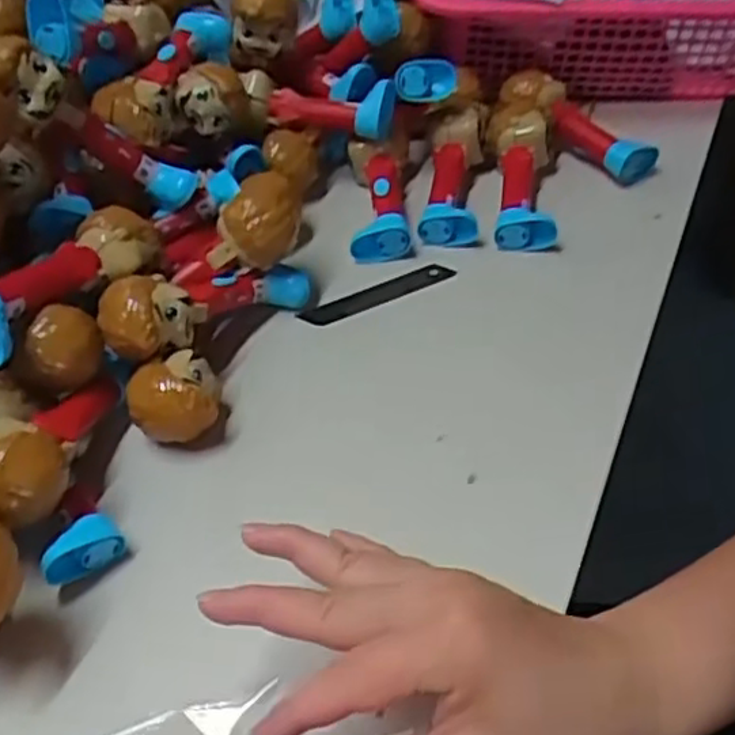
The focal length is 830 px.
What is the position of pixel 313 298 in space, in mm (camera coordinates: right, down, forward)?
(-34, -43, 519)

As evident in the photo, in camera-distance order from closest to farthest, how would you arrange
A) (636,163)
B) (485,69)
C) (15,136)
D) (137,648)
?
(137,648), (15,136), (636,163), (485,69)

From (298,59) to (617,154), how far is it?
23.6 cm

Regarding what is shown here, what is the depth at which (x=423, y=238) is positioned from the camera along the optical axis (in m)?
0.546

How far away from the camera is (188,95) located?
0.520 m

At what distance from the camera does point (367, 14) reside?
1.959 feet

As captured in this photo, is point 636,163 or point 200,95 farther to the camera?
point 636,163

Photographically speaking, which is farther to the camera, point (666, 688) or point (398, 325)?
point (398, 325)

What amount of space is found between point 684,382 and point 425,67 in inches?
47.06

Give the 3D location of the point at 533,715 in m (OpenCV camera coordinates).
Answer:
(0.054, 0.113, 0.266)

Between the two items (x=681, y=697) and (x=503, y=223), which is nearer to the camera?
(x=681, y=697)

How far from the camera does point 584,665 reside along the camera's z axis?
28.1 centimetres

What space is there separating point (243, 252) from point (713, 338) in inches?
51.30

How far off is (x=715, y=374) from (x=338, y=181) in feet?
3.964

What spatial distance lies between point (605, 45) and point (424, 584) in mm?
478

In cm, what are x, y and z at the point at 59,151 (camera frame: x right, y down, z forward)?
(-17.3, -12.1, 47.3)

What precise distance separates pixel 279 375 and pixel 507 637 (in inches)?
10.84

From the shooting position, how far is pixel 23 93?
0.434 metres

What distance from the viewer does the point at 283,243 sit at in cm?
48.4

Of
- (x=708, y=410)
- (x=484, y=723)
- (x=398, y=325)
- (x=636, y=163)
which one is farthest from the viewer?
(x=708, y=410)

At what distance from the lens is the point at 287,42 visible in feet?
1.918

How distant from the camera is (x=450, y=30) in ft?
2.016

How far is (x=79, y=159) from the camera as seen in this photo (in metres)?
0.487
